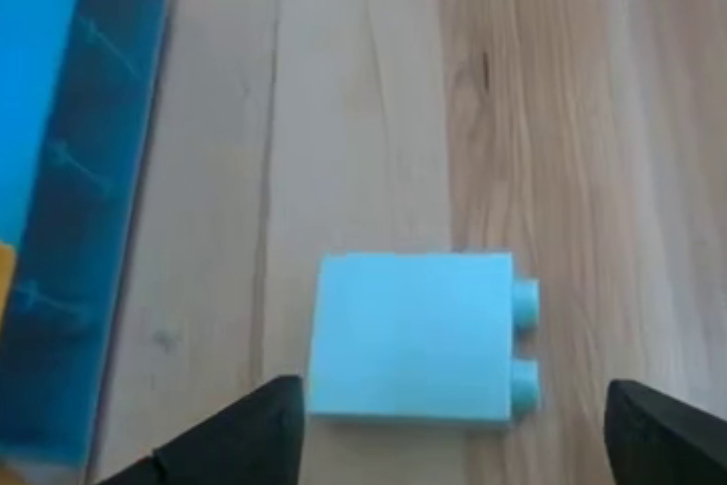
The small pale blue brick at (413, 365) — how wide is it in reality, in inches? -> About 1.6 in
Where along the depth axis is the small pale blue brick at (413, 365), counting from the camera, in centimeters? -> About 12.4 cm
